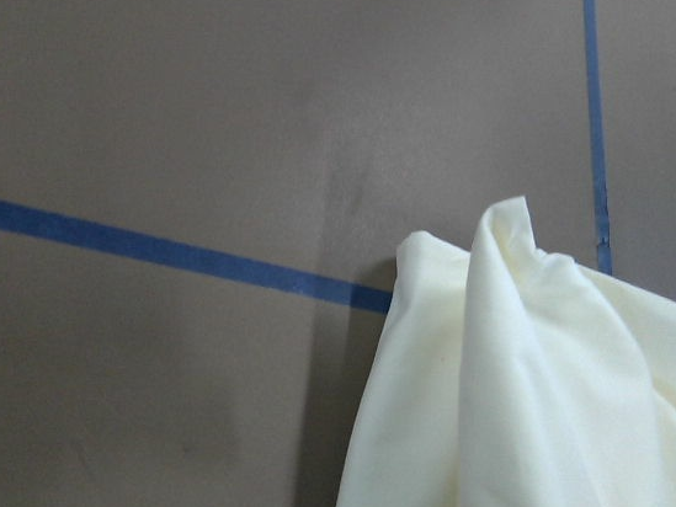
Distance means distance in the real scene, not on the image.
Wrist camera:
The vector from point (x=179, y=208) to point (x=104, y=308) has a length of four centimetres.
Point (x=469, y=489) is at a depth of eighteen centimetres.
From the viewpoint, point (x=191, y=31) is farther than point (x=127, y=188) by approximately three centimetres.
